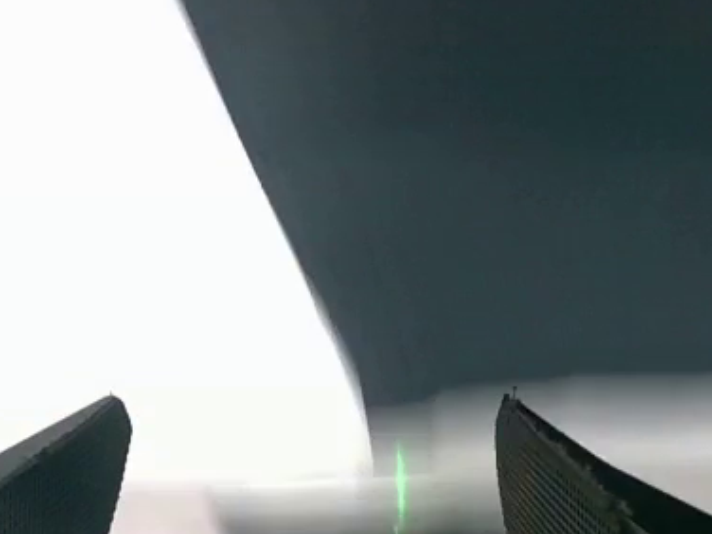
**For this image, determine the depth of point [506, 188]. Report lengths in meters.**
The camera sees point [506, 188] at a depth of 0.233 m.

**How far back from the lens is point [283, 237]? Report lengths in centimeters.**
Seen from the camera, point [283, 237] lies at a depth of 25.6 cm.

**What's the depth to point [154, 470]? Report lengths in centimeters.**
From where the picture was taken, point [154, 470] is about 36.9 cm away.

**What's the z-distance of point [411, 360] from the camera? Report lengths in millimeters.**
Point [411, 360] lies at roughly 294 mm from the camera.

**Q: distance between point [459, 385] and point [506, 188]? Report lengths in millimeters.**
Straight-line distance, point [459, 385] to point [506, 188]: 100 mm.

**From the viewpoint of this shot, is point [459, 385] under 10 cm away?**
no

